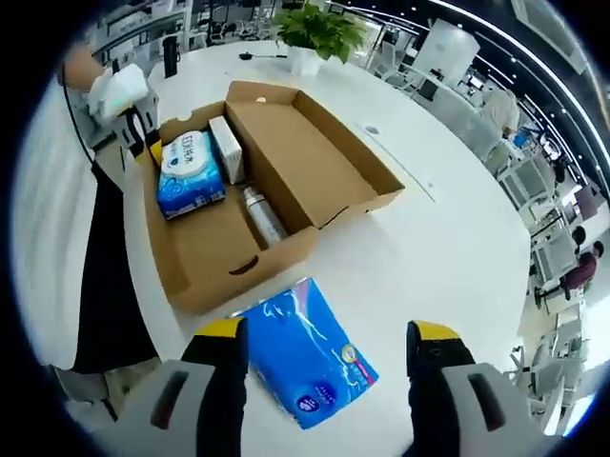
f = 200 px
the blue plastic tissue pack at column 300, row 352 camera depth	15.4 centimeters
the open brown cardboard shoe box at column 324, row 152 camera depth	29.5 centimeters
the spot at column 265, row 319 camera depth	16.4 centimeters
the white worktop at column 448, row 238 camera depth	36.1 centimeters
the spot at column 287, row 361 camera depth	14.8 centimeters
